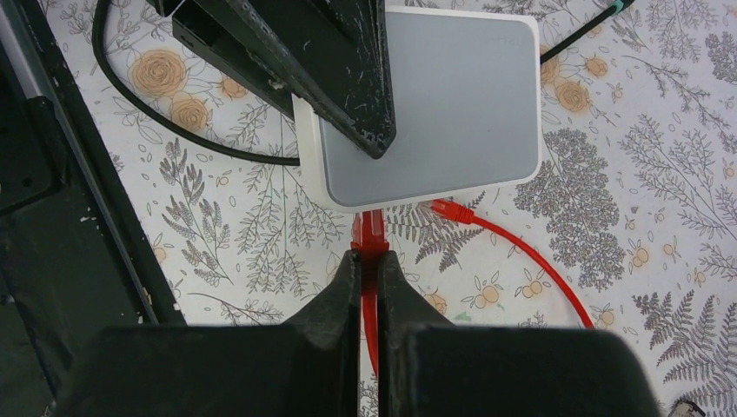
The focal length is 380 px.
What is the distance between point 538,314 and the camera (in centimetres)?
27.9

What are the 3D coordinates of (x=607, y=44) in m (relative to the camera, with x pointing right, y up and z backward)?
(0.209, 0.150, -0.331)

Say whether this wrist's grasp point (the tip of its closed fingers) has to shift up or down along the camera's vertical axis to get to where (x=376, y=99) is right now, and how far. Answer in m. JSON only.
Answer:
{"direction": "up", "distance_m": 0.055}

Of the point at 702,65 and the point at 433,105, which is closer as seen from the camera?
the point at 433,105

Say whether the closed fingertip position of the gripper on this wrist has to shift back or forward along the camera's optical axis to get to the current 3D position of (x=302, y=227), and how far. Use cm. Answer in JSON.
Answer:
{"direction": "forward", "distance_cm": 12.1}

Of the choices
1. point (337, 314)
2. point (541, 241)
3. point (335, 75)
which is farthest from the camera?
point (541, 241)

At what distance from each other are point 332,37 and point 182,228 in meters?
0.202

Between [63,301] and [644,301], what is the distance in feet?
1.367

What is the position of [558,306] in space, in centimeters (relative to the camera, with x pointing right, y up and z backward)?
(14.0, -7.0, -28.2)

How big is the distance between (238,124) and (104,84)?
0.101 meters

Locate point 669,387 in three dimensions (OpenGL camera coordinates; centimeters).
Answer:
(22.4, -13.1, -28.0)

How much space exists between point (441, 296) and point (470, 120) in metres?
0.161

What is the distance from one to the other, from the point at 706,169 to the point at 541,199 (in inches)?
6.16

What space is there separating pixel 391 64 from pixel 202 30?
0.218ft

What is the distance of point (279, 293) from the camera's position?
0.261 metres

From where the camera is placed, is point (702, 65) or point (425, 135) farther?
point (702, 65)

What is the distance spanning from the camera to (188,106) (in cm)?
27.7

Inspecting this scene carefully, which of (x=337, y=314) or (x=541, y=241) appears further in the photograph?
(x=541, y=241)

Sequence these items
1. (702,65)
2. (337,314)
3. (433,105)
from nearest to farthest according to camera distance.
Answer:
(337,314), (433,105), (702,65)

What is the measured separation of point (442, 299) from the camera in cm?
27.3

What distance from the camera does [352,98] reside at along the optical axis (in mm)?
117

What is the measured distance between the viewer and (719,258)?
305 mm

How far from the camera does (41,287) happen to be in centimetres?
24.2

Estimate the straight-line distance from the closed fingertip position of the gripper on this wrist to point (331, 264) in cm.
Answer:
12.3

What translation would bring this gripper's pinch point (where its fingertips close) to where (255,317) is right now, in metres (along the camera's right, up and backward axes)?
(-0.078, -0.053, -0.106)

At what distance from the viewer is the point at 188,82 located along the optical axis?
28.0cm

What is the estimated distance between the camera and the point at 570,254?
0.291 metres
